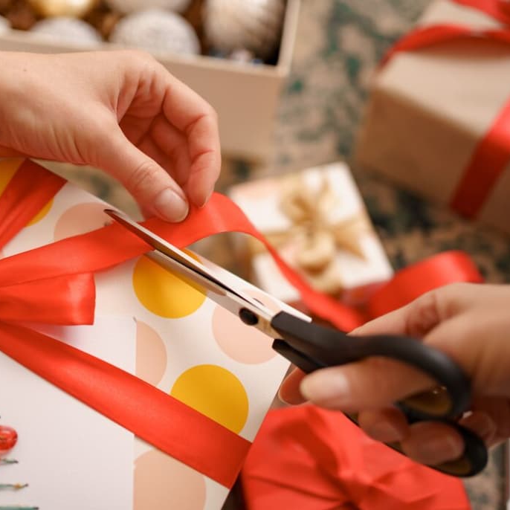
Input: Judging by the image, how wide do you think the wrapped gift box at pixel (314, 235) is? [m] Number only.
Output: 0.088
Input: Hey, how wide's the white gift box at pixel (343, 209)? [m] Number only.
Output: 0.091
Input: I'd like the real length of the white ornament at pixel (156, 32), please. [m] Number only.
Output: 0.054
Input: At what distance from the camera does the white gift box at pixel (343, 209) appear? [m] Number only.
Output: 0.578
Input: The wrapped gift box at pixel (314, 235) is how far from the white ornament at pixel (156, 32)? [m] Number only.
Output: 0.164
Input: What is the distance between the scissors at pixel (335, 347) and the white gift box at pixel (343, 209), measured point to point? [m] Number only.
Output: 0.216
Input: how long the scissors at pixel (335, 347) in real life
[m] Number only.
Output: 0.188
